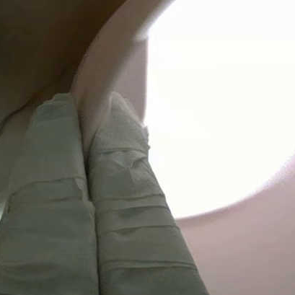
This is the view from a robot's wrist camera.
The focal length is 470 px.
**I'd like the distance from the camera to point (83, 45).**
About 16.7 centimeters from the camera.

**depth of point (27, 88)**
Its depth is about 16.2 centimeters.

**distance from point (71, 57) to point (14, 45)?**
My estimate is 2.2 centimeters.

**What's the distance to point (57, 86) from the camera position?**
17.0 centimeters or so.

